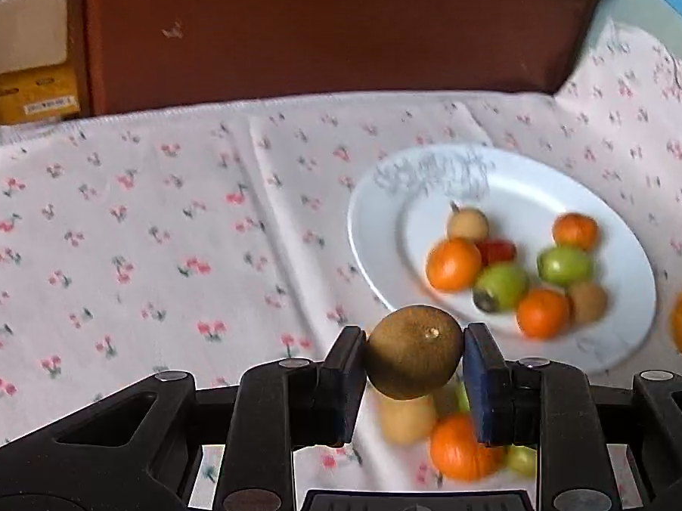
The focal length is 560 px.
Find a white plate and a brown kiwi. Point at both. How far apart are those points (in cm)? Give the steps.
White plate: at (403, 200), depth ≈ 36.7 cm
Brown kiwi: at (416, 347), depth ≈ 14.0 cm
Gap in the image plane ≈ 3.9 cm
Depth gap = 36.7 − 14.0 = 22.7 cm
Distance = √(gap in the image plane² + depth gap²) = √(3.9² + 22.7²) = 23.0 cm
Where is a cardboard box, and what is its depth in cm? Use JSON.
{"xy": [8, 47], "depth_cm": 39.4}
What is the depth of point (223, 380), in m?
0.247
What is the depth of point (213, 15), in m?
0.360
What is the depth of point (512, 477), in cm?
23.8
